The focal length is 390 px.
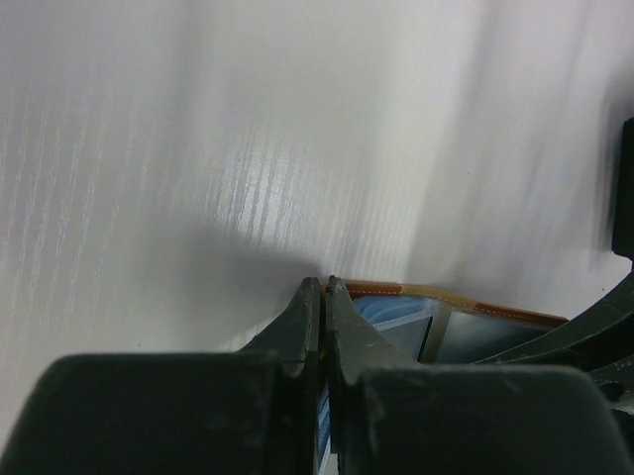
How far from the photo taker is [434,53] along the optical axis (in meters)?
0.15

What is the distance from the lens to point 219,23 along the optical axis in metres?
0.11

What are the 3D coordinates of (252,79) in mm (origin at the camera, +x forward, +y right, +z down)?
(119, -22, -49)

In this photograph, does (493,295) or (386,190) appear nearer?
(386,190)

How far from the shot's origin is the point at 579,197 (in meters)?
0.25

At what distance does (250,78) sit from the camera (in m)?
0.12

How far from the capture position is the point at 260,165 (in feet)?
0.42

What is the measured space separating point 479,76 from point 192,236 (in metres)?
0.14

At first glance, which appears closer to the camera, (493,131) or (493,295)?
(493,131)

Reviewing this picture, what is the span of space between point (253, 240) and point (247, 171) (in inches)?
0.93

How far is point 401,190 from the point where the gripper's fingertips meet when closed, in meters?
0.05

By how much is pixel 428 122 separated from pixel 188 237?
0.11m

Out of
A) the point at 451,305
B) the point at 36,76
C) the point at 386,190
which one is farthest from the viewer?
the point at 451,305

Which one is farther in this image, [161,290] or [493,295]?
[493,295]

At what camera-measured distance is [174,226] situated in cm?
11.8

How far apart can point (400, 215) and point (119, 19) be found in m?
0.12

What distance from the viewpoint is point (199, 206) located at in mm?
120

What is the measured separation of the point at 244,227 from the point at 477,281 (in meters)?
0.14

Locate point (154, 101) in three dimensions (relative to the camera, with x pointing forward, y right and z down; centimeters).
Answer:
(10.7, -4.7, -3.8)

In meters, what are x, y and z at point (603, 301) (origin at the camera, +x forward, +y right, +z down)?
(0.173, 0.127, 0.029)

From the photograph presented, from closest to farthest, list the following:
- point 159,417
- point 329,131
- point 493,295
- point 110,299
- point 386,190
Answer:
point 159,417 < point 110,299 < point 329,131 < point 386,190 < point 493,295

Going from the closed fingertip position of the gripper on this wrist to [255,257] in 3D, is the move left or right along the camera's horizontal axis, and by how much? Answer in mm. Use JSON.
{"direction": "left", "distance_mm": 24}

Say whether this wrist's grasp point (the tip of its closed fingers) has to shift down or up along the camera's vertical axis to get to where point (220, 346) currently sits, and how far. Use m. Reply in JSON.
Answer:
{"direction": "down", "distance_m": 0.019}

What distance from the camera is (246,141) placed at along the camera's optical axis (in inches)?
4.85

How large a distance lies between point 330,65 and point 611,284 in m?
0.31

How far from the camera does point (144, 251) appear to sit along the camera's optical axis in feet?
0.38

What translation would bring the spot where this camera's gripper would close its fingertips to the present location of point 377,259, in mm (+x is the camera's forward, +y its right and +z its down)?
(17, 23, -10)
